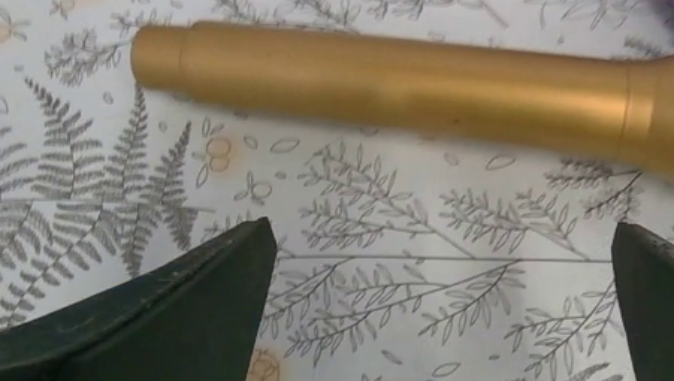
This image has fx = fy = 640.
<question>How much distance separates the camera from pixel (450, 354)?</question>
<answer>21.1 centimeters</answer>
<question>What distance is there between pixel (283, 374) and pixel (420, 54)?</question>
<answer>11.5 centimeters</answer>
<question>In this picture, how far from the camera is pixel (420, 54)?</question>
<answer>21.6 centimeters</answer>
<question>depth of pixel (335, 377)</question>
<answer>21.5 centimeters</answer>
